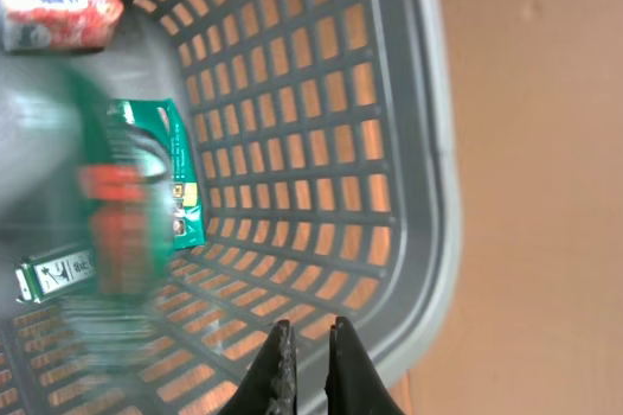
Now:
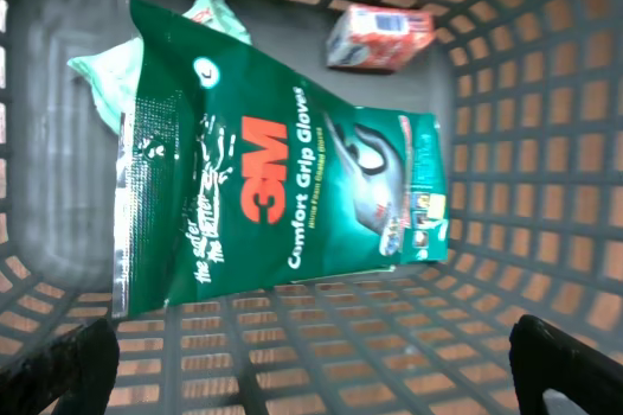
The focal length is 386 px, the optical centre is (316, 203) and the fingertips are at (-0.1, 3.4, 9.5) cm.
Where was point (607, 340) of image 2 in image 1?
[354, 269]
